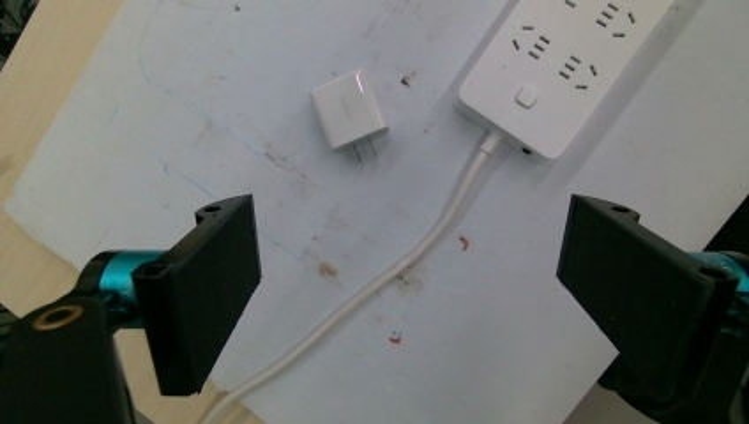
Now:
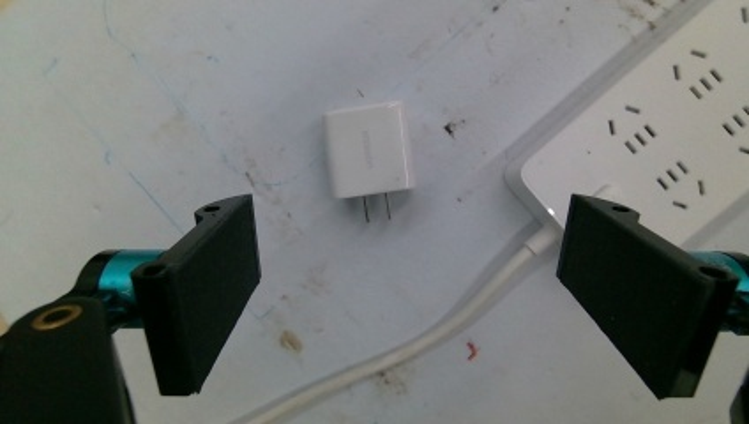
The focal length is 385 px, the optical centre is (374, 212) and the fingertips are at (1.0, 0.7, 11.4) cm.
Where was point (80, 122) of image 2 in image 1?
[141, 149]
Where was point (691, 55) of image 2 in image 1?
out of view
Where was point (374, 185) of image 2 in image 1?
[357, 134]
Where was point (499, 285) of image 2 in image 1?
[469, 184]
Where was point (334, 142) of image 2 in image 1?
[322, 112]
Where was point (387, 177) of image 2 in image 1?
[365, 124]
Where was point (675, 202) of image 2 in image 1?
[577, 85]
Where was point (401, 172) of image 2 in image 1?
[374, 118]
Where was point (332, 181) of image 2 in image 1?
[328, 141]
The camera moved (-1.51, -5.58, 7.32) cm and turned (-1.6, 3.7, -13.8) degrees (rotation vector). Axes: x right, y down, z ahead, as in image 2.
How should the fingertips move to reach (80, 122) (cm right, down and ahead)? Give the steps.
In image 1: (141, 149)
Lens distortion: small
Corrected for the turn = (141, 149) rotated by (1.6, -3.7, 13.8) degrees = (129, 76)
Parallax in x = 129 - 80 = 49 px
Pixels from centre = 129 - 374 = -245 px
Depth = (focal length × move right - pixels from centre × move ahead) / parallax = (385 × (-1.51) - (-245) × 7.32) / 49 = (-581.35 - (-1793.4)) / 49 = 1212.05 / 49 = 24.7 cm
Right of the camera ≈ -19.1 cm
Down from the camera ≈ -5.8 cm
Offset = (right, down, depth) - fingertips = (-19.1, -5.8, 24.7) - (1.0, 0.7, 11.4) = (-20.1, -6.5, 13.3) cm
Is that point where the fingertips would close? no
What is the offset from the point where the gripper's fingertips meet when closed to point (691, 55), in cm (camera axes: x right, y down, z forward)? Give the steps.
In image 1: out of view, so can't triangulate
Depth by eye ≈ 19.5 cm
Right of the camera ≈ 16.2 cm
Down from the camera ≈ -8.0 cm
Offset = (right, down, depth) - fingertips = (16.2, -8.0, 19.5) - (1.0, 0.7, 11.4) = (15.2, -8.7, 8.1) cm
Is that point where the fingertips would close? no
